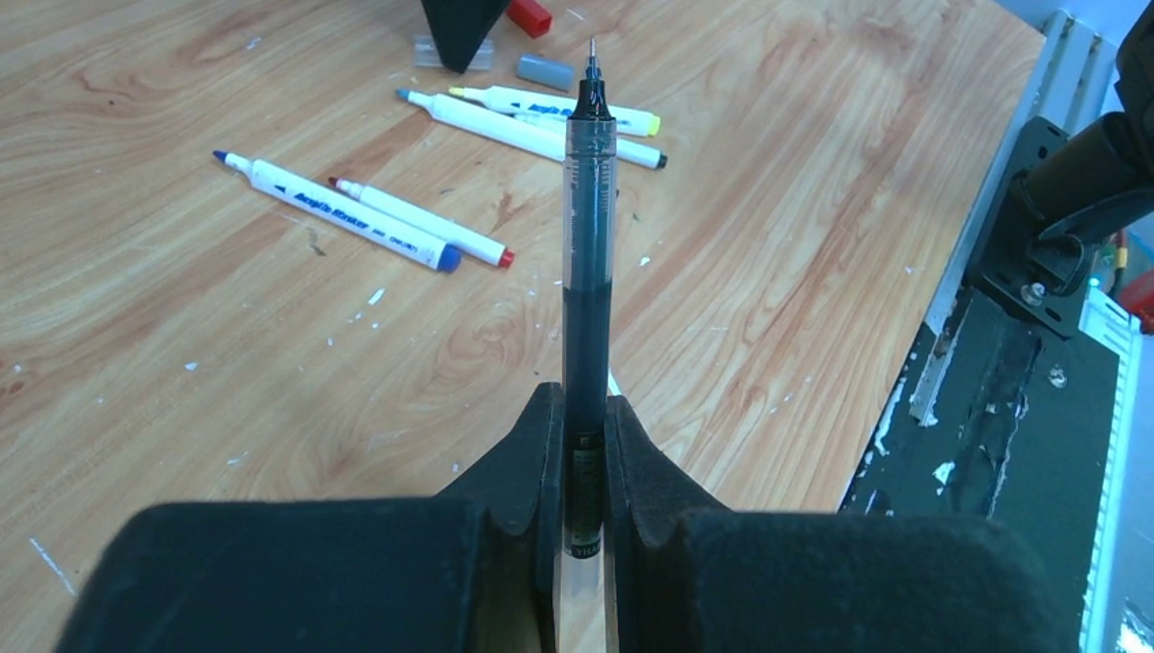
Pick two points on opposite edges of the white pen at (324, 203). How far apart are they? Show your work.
True span: about 11.2 cm
Opposite edges: (214, 154), (457, 263)
Span in pixels = sqrt((457 - 214)^2 + (263 - 154)^2) = 266 px
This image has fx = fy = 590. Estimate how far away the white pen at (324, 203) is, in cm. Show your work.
Distance from the camera = focal length * true span / span in pixels = 590 * 11.2 / 266 = 24.8 cm
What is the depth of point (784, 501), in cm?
25.2
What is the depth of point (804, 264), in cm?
31.6
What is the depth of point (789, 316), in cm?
29.7
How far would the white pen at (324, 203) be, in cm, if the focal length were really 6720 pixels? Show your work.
Distance from the camera = focal length * true span / span in pixels = 6720 * 11.2 / 266 = 282.9 cm
